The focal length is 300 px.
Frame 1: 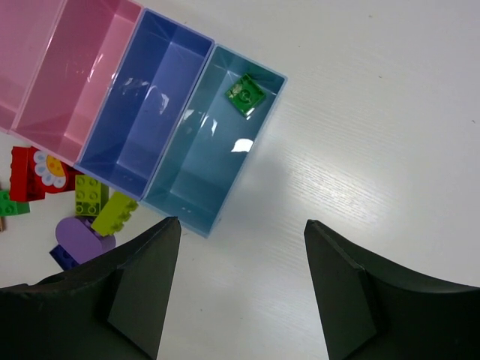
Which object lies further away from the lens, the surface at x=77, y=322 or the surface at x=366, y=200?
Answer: the surface at x=366, y=200
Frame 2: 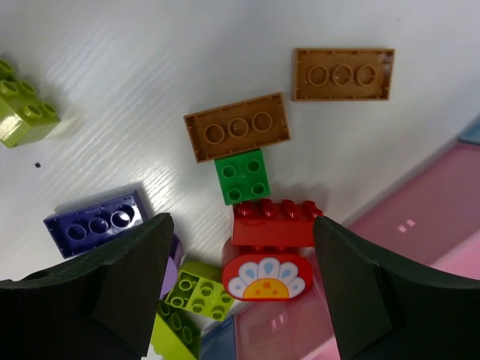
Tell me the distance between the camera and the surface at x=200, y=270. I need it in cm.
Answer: 21.9 cm
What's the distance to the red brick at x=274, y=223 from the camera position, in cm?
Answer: 19.2 cm
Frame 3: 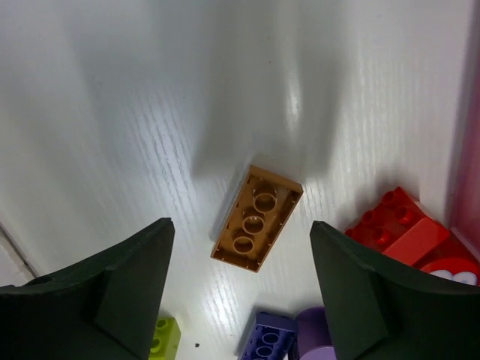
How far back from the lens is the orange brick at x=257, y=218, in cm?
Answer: 17.6 cm
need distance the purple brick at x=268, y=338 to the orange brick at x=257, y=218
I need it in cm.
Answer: 10.5 cm
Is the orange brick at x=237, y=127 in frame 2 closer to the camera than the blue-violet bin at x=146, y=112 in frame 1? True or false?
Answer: true
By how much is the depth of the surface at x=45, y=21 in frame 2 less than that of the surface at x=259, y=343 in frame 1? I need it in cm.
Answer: 18.6 cm
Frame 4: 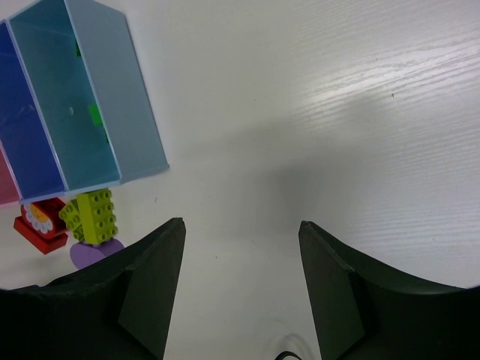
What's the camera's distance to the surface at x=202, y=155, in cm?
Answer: 30.6 cm
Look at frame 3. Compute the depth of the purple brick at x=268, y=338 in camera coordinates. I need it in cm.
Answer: 21.9 cm
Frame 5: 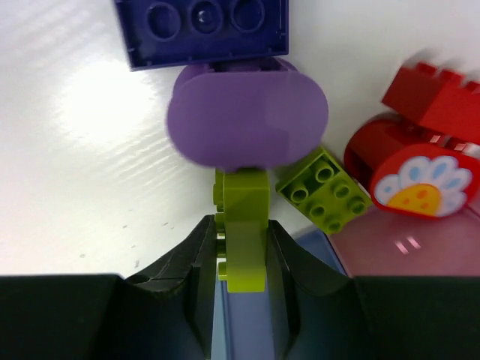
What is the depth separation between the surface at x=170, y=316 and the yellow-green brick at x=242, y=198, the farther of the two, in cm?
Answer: 7.0 cm
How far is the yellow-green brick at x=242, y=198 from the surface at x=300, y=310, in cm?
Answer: 7.2 cm
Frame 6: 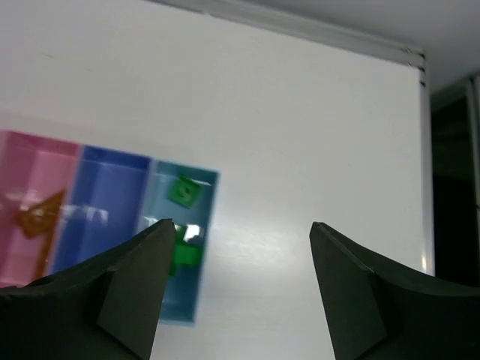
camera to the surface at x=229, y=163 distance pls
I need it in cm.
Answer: 41.5 cm
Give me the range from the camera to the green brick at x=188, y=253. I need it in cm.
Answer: 33.4 cm
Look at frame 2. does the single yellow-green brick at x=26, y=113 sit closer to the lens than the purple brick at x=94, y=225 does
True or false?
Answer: true
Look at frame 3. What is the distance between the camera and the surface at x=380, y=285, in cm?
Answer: 7.4 cm
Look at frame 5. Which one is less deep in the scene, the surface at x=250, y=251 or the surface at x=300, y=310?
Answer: the surface at x=300, y=310
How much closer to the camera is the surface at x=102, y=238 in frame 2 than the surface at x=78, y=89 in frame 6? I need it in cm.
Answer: 18.1 cm
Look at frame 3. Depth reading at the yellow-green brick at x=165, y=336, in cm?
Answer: 21.3 cm
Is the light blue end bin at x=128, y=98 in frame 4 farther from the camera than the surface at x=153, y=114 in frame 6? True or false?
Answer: false
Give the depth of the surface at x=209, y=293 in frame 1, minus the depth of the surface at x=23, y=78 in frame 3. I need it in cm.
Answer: 21.2 cm
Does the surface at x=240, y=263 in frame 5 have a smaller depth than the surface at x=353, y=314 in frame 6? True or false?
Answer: false
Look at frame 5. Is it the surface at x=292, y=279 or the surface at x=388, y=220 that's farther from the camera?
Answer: the surface at x=388, y=220
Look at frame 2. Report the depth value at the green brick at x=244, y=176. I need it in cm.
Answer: 19.4 cm
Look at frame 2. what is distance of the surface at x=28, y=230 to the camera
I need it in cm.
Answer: 21.0 cm
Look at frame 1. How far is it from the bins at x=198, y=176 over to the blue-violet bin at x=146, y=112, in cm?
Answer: 9.7 cm
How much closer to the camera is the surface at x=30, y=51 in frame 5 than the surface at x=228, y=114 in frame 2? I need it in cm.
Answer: 7.6 cm
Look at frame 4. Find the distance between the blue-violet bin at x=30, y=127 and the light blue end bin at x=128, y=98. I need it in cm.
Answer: 14.5 cm
